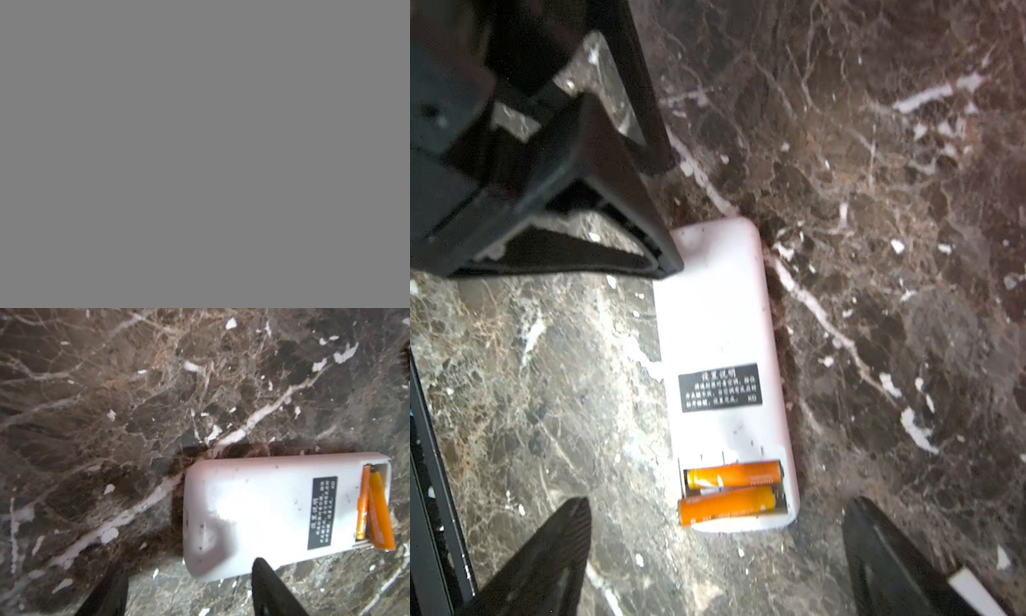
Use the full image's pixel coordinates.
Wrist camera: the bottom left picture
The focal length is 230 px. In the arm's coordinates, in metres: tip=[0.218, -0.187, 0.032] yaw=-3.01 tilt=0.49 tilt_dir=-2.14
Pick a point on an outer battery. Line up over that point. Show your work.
Outer battery: at (379, 512)
Where the gripper would land: (171, 543)
Gap right in the image ≈ 0.120 m
Gap up in the image ≈ 0.007 m
Image right, in the arm's axes = (cos(yaw), sin(yaw)) = (cos(-3.01), sin(-3.01)) = (-0.991, -0.131)
Image up, in the arm's axes = (-sin(yaw), cos(yaw)) = (0.131, -0.991)
Move = gap right × image right + gap up × image up = 0.120 × (-0.991, -0.131) + 0.007 × (0.131, -0.991) = (-0.118, -0.023) m
Goal = tip + move = (0.218, -0.187) + (-0.118, -0.023) = (0.100, -0.210) m
Distance to move = √((-0.118)² + (-0.023)²) = 0.120 m
Lined up before the move (within 0.02 m)? 0.120 ≥ 0.02, so no
